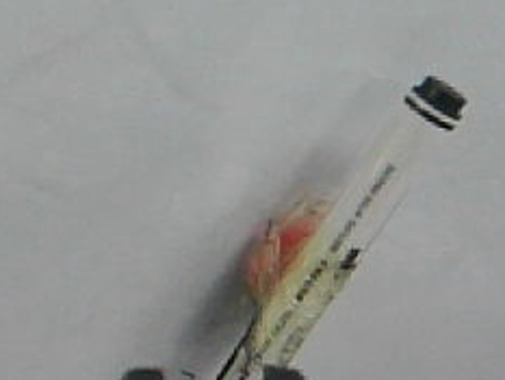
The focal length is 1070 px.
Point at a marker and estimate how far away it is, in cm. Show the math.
Position in the image: (330, 237)
Edges: (263, 238), (340, 292)
Apparent size = √((340 - 263)² + (292 - 238)²) = 94 px
Physical size ≈ 2.7 cm
Distance = focal length · physical size / apparent size = 1070 · 2.7 / 94 = 30.7 cm
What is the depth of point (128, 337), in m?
0.312
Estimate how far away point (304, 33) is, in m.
0.276
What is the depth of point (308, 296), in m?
0.292
